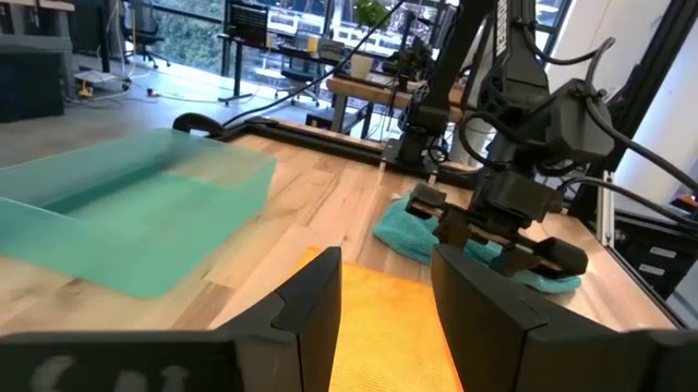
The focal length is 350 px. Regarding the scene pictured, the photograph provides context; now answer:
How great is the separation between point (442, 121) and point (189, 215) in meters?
0.486

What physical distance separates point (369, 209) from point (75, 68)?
4.442 m

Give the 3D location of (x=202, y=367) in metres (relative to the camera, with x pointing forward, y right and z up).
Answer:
(0.036, -0.015, -0.017)

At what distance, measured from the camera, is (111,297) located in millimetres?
299

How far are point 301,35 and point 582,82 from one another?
3.773 m

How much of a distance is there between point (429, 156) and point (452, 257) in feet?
2.332

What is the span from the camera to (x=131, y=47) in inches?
168.26

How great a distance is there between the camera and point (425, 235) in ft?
1.533

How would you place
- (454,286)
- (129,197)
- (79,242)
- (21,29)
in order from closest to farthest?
(454,286), (79,242), (129,197), (21,29)

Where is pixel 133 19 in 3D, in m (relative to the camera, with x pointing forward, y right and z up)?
(4.151, -2.597, 2.153)

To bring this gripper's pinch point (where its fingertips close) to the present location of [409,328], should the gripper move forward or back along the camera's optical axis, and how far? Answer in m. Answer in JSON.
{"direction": "forward", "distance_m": 0.228}

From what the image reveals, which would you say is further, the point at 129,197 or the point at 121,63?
the point at 121,63

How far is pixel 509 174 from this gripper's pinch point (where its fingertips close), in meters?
0.273

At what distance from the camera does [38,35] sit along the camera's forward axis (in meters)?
3.048

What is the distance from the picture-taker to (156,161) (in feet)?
1.662

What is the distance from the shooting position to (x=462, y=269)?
8.6 cm

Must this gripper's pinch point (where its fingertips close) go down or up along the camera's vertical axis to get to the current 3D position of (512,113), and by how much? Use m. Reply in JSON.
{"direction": "up", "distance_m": 0.113}

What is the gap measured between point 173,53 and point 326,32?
2045 millimetres

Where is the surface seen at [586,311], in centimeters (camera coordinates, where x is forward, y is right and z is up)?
(42.2, 28.3, -13.6)

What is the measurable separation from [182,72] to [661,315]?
5.143m

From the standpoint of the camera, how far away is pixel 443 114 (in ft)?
2.225

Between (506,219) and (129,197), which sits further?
(129,197)

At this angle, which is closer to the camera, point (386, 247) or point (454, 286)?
point (454, 286)

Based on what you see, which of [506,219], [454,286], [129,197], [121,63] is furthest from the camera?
[121,63]

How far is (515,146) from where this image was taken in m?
0.373

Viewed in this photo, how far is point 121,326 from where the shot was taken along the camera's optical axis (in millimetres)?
277

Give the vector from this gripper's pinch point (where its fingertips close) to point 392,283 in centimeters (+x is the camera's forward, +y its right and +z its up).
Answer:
(28.6, 3.5, -7.5)
